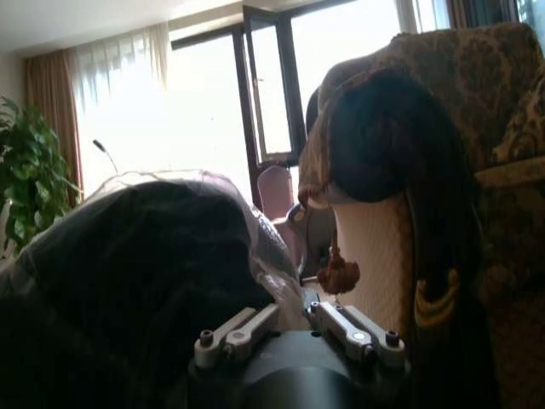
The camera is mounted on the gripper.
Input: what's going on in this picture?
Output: a gripper is pointed into a living room with a patterned armchair that has dark items draped over it, a dark bulky thing in clear plastic on the left, and bright windows with curtains and a leafy plant behind.
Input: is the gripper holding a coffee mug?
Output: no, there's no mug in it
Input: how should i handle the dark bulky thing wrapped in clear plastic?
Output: grip it gently so the plastic doesn't tear
Input: Pixel <282, 100> further away than pixel <128, 206>? True or false?
Output: True.
